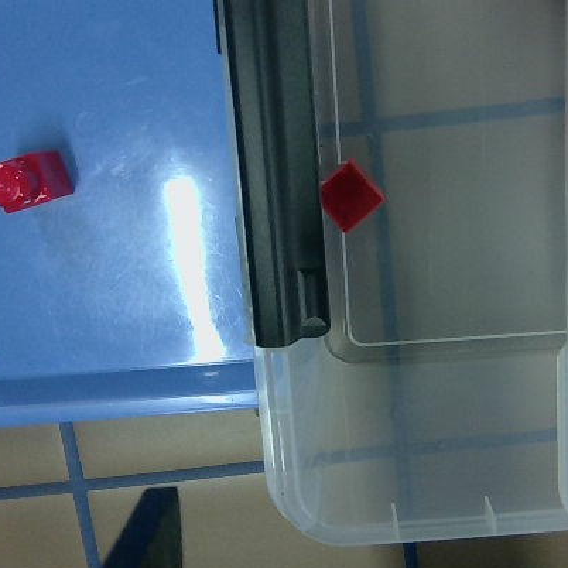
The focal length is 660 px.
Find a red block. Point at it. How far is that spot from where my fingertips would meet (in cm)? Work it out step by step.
Where the fingertips would meet: pixel (376, 497), depth ≈ 16.0 cm
Red block: pixel (28, 181), depth ≈ 39.1 cm
Forward = object depth - fingertip depth = 39.1 - 16.0 = 23.1 cm
Right of the fingertips ≈ -19.0 cm
Down from the fingertips ≈ -10.6 cm
Straight-line distance = sqrt(forward^2 + right^2 + down^2) = sqrt(23.1^2 + (-19.0)^2 + (-10.6)^2) = 31.7 cm
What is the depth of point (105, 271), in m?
0.447
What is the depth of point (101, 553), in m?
0.494
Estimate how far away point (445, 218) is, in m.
0.442
